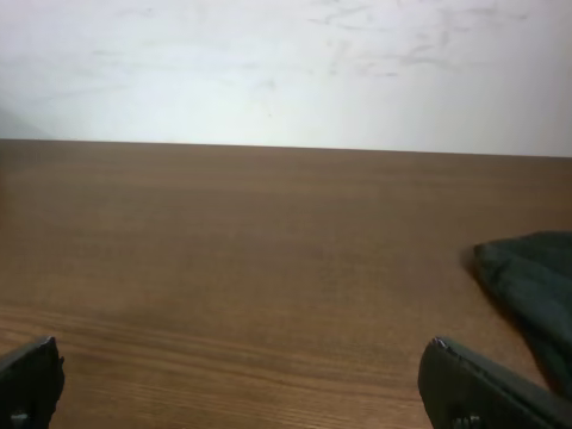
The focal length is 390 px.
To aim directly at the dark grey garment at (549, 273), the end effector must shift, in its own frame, down.
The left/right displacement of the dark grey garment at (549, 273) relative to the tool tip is 0.27 m to the right.
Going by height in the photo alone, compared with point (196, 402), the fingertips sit higher.
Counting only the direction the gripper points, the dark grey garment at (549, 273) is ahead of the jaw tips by 0.22 m.
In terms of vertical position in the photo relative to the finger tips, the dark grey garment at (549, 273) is further up.
